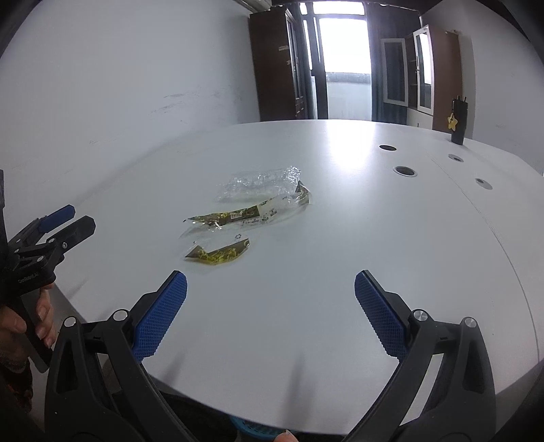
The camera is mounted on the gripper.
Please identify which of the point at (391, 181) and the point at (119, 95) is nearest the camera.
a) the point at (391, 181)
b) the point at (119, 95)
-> a) the point at (391, 181)
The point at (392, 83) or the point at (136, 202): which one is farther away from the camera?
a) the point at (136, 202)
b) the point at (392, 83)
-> b) the point at (392, 83)
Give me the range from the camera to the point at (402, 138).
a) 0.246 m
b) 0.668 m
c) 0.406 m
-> b) 0.668 m
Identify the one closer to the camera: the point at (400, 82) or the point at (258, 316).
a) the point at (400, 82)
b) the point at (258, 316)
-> b) the point at (258, 316)
